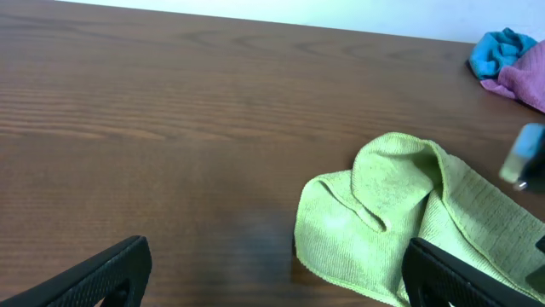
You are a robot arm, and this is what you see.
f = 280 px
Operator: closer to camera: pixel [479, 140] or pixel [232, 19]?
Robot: Pixel [479, 140]
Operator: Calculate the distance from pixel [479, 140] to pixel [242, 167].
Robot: 34.3 cm
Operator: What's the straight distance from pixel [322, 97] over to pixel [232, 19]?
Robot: 28.0 cm
